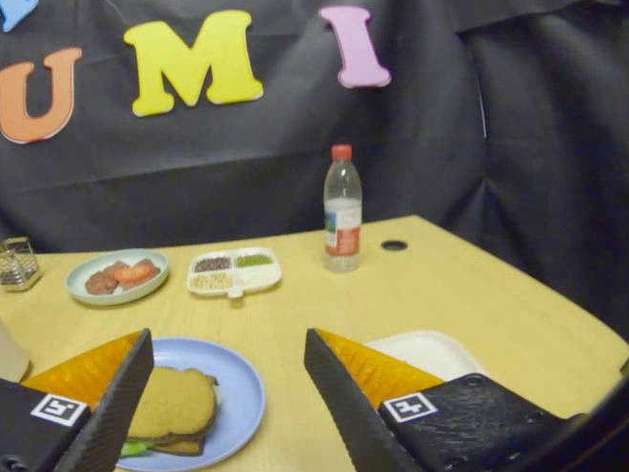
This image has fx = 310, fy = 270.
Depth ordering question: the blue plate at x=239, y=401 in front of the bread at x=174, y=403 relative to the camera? No
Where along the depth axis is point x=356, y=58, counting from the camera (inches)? 28.1 inches
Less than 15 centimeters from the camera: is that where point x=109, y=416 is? Yes
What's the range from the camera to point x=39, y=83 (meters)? 0.499 meters
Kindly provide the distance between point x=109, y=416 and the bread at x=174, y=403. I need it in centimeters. 16.1 centimeters
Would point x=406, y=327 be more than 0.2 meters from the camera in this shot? Yes
